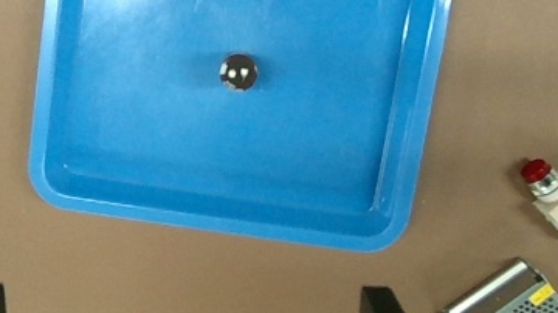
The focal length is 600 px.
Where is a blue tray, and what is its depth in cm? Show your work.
Location: (68, 165)
Endpoints: (40, 49), (431, 105)
Size in pixels = sqrt((431 - 40)^2 + (105 - 49)^2) = 395 px
Physical size ≈ 33.4 cm
Distance = focal length * physical size / size in pixels = 600 * 33.4 / 395 = 50.7 cm
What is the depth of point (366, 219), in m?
0.543
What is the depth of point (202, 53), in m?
0.534
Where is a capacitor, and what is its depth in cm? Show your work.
Location: (241, 73)
Endpoints: (220, 67), (256, 76)
Size in pixels = sqrt((256 - 220)^2 + (76 - 67)^2) = 37 px
Physical size ≈ 3.0 cm
Distance = focal length * physical size / size in pixels = 600 * 3.0 / 37 = 48.6 cm
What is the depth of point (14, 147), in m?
0.546
